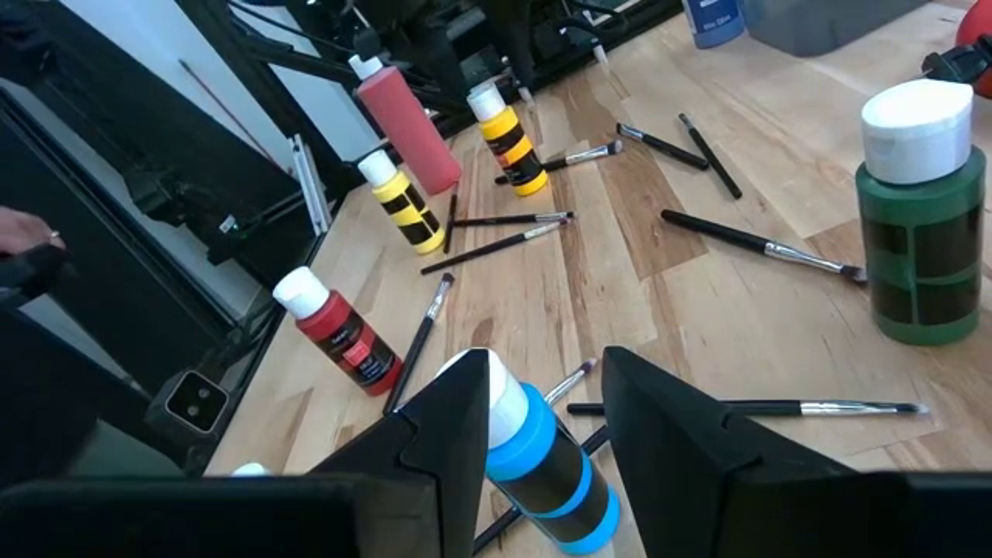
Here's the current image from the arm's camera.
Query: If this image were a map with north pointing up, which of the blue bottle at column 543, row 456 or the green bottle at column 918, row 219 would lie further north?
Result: the green bottle
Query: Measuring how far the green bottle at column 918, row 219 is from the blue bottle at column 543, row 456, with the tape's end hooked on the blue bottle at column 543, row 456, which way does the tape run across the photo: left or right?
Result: right
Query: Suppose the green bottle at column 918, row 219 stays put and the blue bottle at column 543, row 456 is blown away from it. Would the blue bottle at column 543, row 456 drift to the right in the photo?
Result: no
